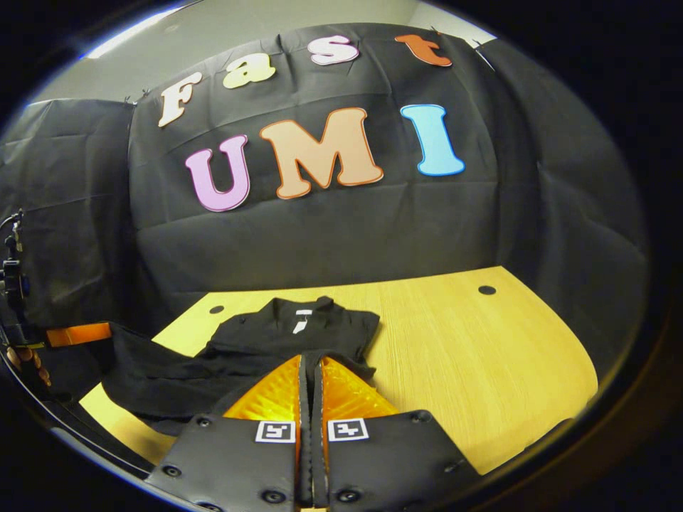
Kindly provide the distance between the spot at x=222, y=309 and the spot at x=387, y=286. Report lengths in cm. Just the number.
54.3
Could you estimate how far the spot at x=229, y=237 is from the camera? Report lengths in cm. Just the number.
81.7
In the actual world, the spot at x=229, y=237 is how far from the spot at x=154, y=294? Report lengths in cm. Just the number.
64.9
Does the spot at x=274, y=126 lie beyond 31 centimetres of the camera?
yes
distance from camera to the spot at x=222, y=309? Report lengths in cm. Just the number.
68.1
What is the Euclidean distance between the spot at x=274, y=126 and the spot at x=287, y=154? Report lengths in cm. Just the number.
13.3
